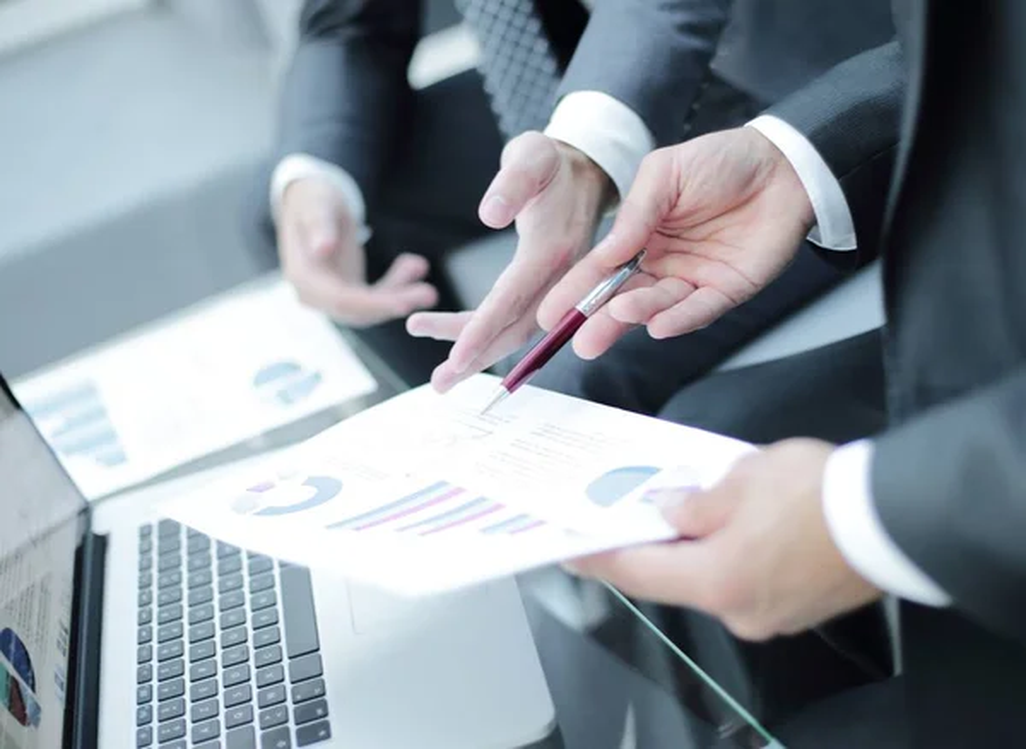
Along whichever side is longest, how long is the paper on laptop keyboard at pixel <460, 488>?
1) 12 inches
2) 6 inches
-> 1
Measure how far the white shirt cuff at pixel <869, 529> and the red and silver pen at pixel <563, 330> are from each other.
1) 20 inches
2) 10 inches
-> 2
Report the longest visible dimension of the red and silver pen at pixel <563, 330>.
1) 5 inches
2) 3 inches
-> 1
